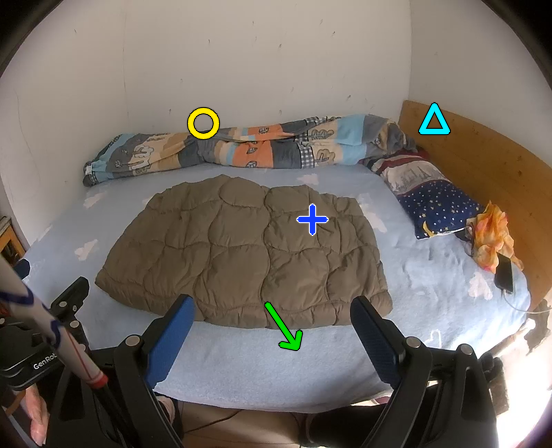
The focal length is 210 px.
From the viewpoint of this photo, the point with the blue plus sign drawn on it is 39.1 cm away.
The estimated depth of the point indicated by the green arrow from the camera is 31.0 cm.
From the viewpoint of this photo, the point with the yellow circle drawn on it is 118.2 cm away.
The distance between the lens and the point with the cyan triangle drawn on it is 74.9 cm.
